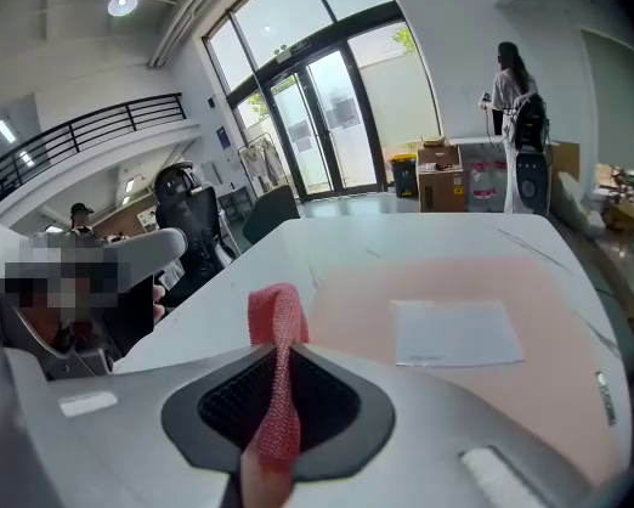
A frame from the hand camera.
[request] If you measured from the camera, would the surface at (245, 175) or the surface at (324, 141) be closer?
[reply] The surface at (324, 141).
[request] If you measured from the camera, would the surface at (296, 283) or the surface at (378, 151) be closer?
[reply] The surface at (296, 283).
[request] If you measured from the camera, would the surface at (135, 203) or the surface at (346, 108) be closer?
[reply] The surface at (346, 108).
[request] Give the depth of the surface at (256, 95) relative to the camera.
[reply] Roughly 2.69 m.
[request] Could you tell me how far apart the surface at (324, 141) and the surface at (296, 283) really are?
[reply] Roughly 3.17 m.
